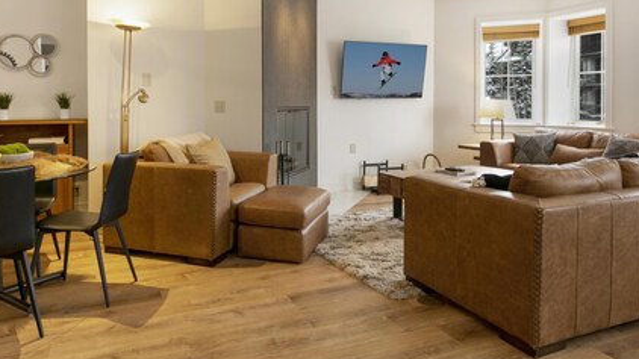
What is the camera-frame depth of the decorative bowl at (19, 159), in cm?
274.6
